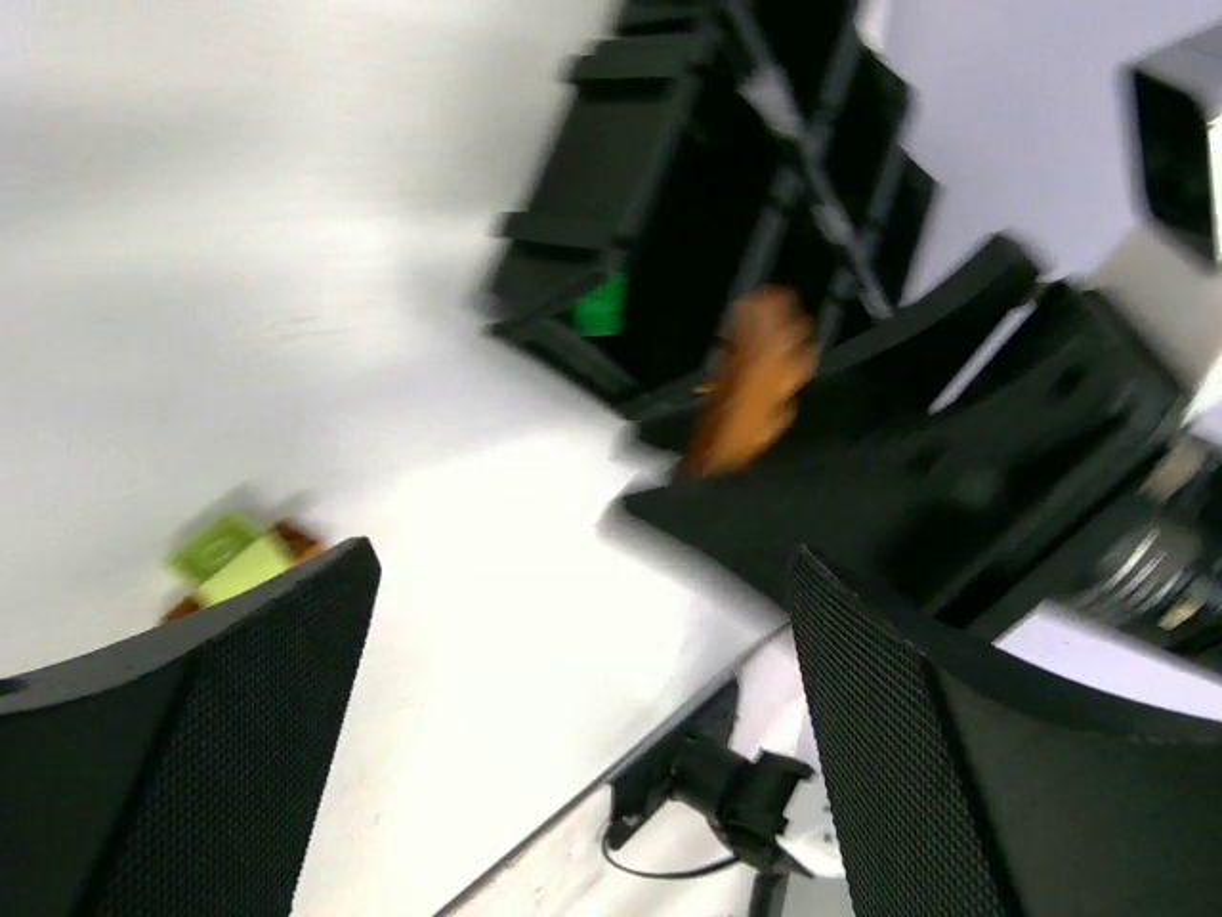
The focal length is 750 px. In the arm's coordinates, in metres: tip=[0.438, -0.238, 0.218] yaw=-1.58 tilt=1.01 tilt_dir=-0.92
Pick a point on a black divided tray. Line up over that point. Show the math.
Black divided tray: at (673, 201)
Going straight down, the gripper lands at: (157, 391)
Offset right in the picture ~ 0.301 m
Offset up in the picture ~ 0.067 m
Picture right, in the arm's axes = (cos(yaw), sin(yaw)) = (cos(-1.58), sin(-1.58)) = (-0.009, -1.000)
Picture up, in the arm's axes = (-sin(yaw), cos(yaw)) = (1.000, -0.009)
Move = offset right * picture right + offset up * picture up = 0.301 * (-0.009, -1.000) + 0.067 * (1.000, -0.009) = (0.064, -0.302) m
New position = tip + move = (0.438, -0.238) + (0.064, -0.302) = (0.502, -0.540) m
Length of the move = sqrt(0.064**2 + (-0.302)**2) = 0.309 m
Lined up before moving (within 0.02 m)? 0.309 >= 0.02, so no
